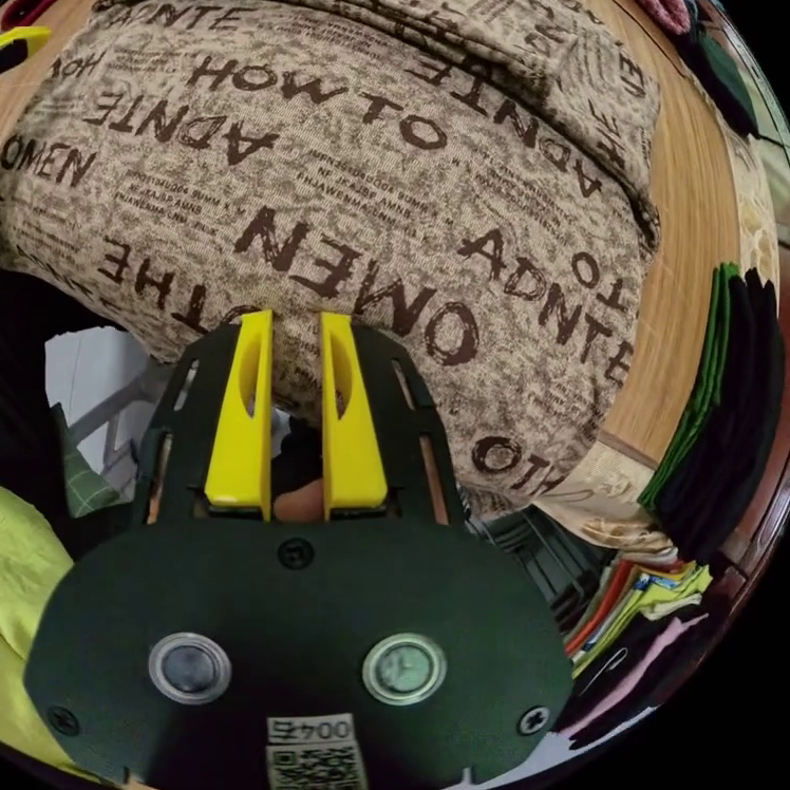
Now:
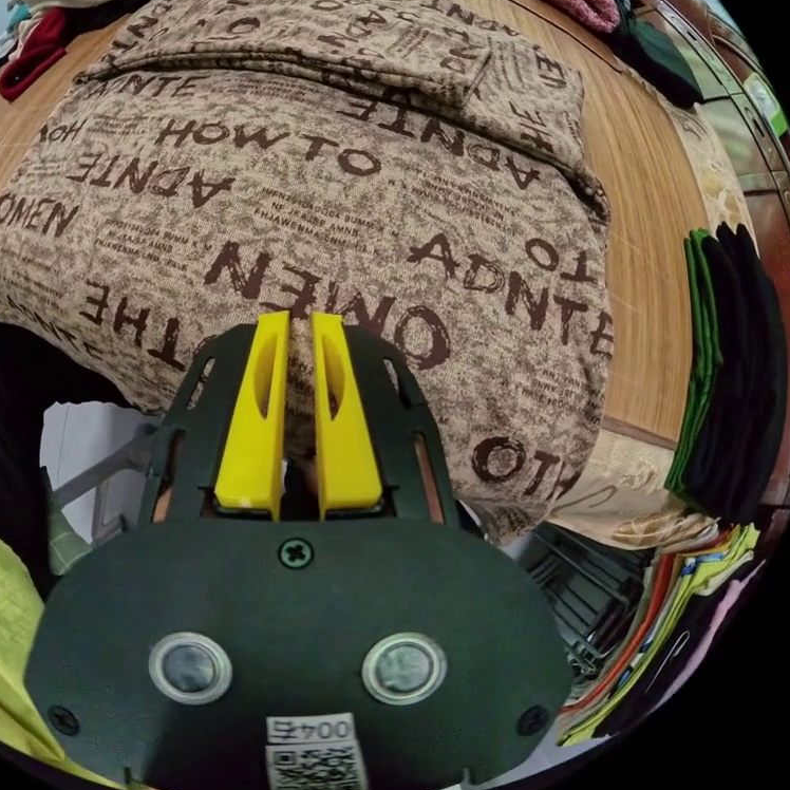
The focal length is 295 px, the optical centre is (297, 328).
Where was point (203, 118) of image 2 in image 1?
[246, 59]
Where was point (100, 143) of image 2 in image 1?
[123, 81]
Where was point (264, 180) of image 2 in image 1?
[313, 140]
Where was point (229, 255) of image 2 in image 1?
[264, 222]
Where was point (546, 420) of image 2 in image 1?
[548, 430]
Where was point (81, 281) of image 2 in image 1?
[100, 237]
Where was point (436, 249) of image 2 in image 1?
[489, 246]
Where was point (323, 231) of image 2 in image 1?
[372, 205]
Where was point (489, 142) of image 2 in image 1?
[562, 138]
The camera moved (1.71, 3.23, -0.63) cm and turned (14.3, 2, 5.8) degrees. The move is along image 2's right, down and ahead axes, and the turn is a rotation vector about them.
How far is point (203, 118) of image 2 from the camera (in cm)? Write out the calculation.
Match in image 1: (246, 59)
Lens distortion: too large to triangulate
Depth by eye ≈ 21.6 cm
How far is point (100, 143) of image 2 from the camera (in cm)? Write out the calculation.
Match in image 1: (123, 81)
Lens distortion: too large to triangulate
Depth by eye ≈ 22.4 cm
